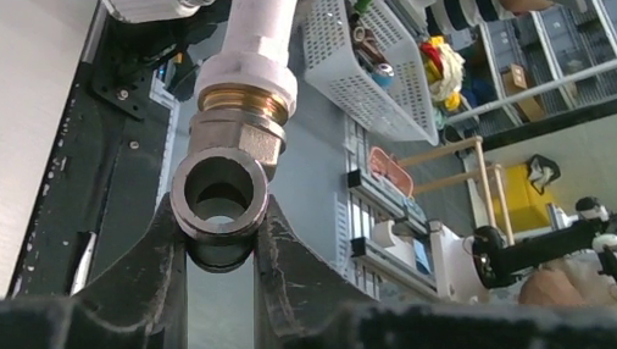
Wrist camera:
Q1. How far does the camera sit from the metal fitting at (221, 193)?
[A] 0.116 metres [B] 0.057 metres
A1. A

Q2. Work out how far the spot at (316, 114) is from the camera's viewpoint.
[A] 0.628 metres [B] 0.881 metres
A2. B

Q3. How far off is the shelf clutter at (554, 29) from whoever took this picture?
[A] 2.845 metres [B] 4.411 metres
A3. B

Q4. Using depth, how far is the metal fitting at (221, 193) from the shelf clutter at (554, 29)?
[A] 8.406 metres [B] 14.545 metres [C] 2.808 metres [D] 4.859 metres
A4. D

